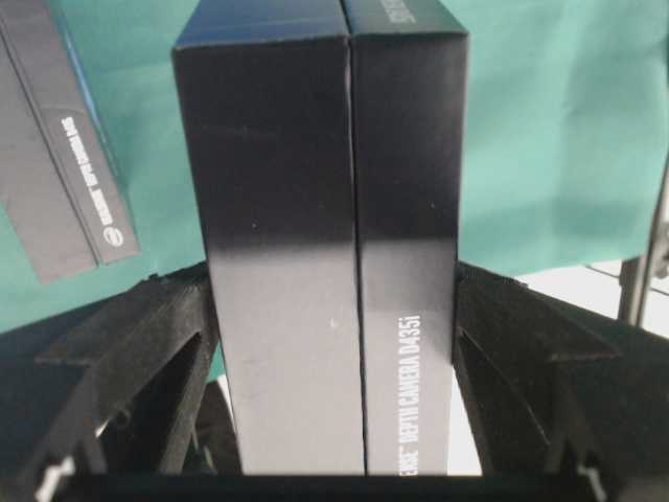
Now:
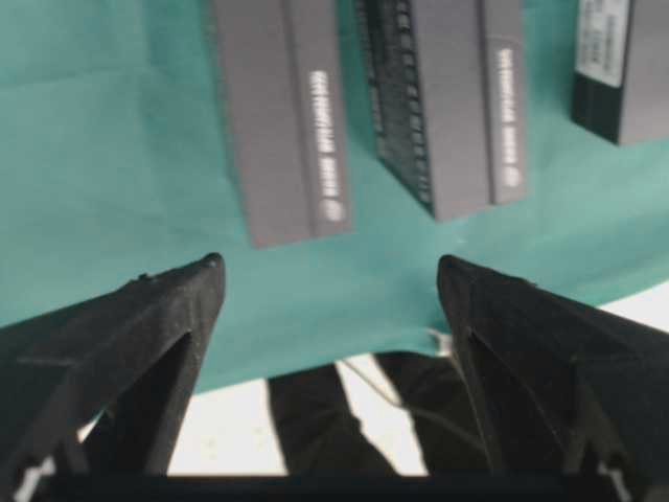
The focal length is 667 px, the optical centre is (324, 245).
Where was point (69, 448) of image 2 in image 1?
on the gripper
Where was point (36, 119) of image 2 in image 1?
out of view
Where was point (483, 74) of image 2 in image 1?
[45, 142]
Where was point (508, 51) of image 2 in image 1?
[66, 119]
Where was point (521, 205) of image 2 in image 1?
hidden
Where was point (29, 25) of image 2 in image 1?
out of view
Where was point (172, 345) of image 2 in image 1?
on the gripper
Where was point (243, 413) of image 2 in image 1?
hidden
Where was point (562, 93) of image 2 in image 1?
hidden
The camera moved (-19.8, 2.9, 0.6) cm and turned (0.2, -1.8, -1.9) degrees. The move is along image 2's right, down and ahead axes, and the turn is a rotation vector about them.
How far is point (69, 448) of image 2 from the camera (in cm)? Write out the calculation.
In image 1: it moves with the camera, so can't triangulate
Depth by eye: about 9.2 cm
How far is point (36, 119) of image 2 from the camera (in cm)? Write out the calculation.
In image 1: out of view, so can't triangulate
Depth by eye: about 34.9 cm
